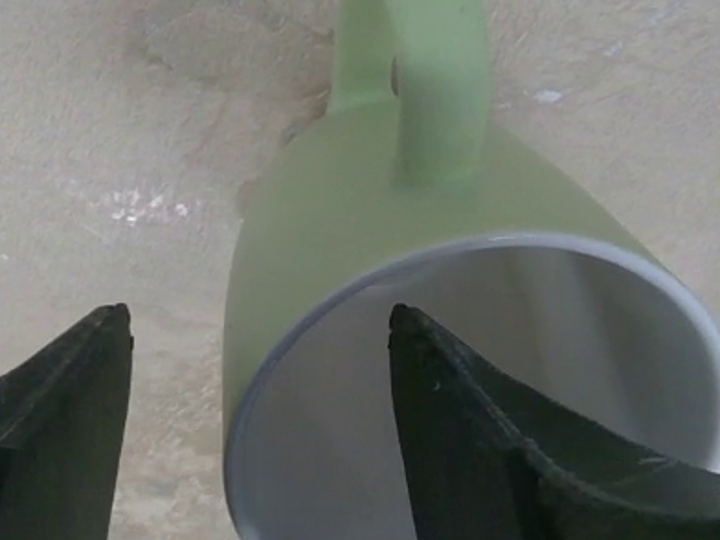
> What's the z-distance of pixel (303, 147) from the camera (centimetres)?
Somewhere near 17cm.
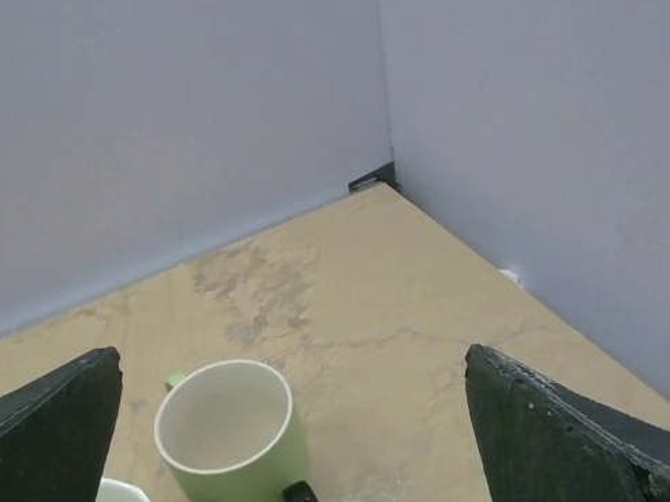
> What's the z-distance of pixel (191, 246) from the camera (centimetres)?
Somewhere near 67cm.
